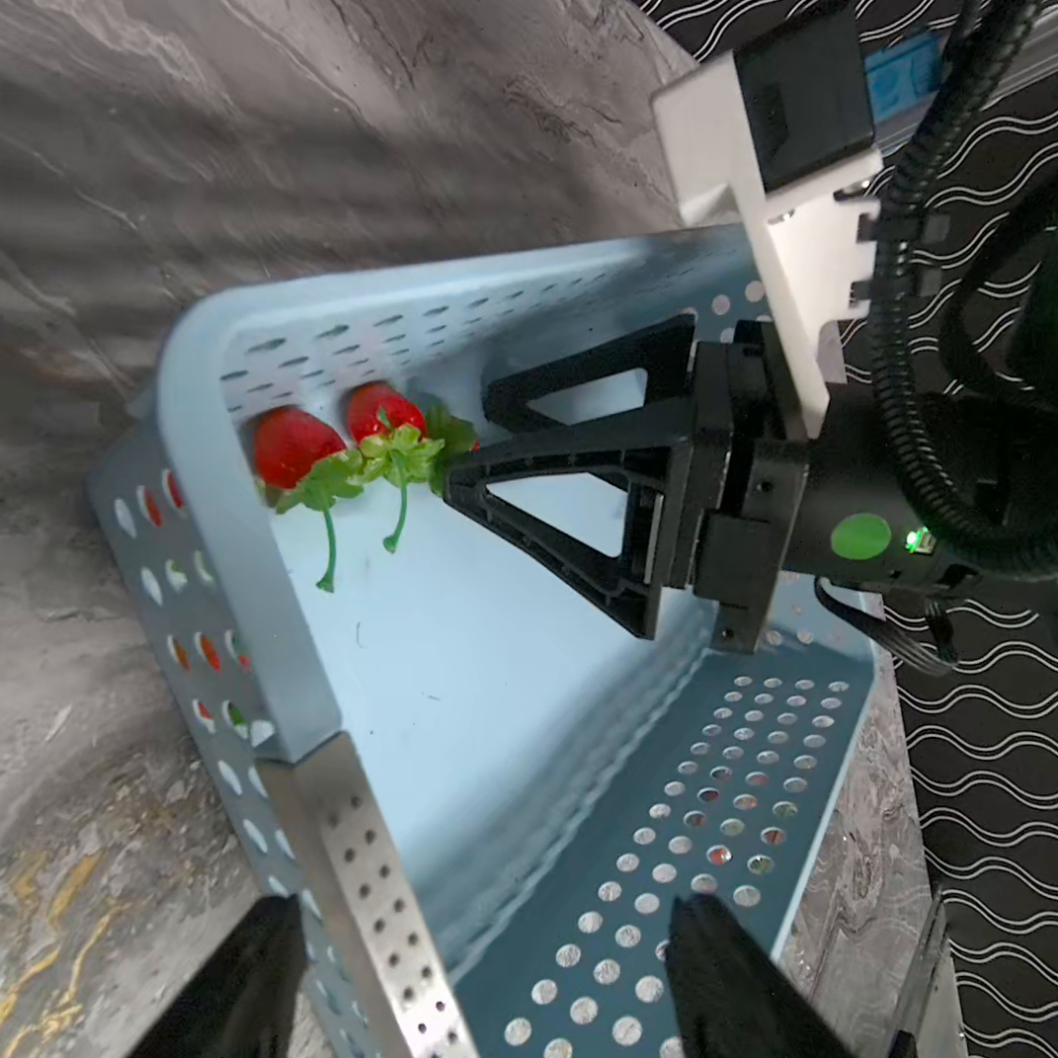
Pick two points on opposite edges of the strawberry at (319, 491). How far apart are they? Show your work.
True span: about 2.7 cm
Edges: (280, 513), (365, 466)
Apparent span = sqrt((365 - 280)^2 + (513 - 466)^2) = 97 px
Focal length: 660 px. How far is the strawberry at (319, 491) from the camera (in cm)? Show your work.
Distance = focal length * true span / apparent span = 660 * 2.7 / 97 = 18.4 cm
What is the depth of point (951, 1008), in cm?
69.7
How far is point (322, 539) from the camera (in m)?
0.203
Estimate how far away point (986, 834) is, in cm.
68.6
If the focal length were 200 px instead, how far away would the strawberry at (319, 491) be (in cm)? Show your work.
Distance = focal length * true span / apparent span = 200 * 2.7 / 97 = 5.6 cm
